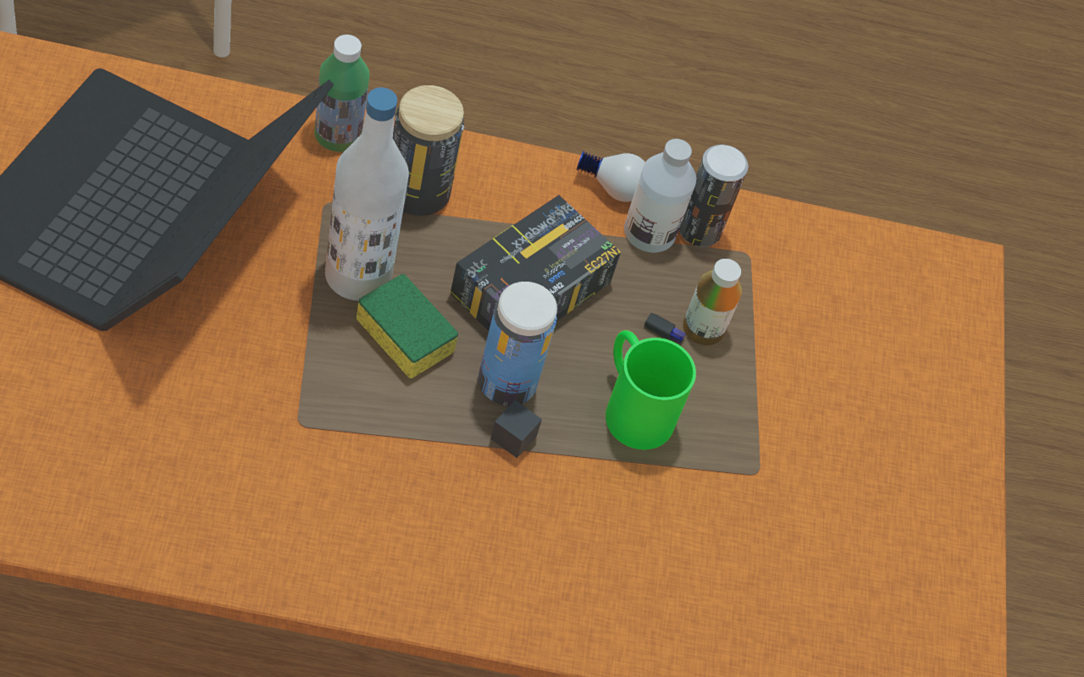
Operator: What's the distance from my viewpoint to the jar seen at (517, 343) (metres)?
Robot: 1.93
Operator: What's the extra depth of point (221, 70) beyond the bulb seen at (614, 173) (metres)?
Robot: 1.02
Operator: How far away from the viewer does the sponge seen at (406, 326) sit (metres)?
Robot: 2.03
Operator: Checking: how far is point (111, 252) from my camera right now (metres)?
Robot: 2.05
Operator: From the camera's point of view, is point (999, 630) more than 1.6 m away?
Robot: Yes
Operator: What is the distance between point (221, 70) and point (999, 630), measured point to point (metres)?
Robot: 1.79
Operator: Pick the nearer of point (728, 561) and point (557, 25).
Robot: point (728, 561)
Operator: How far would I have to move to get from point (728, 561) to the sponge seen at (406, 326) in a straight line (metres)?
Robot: 0.43
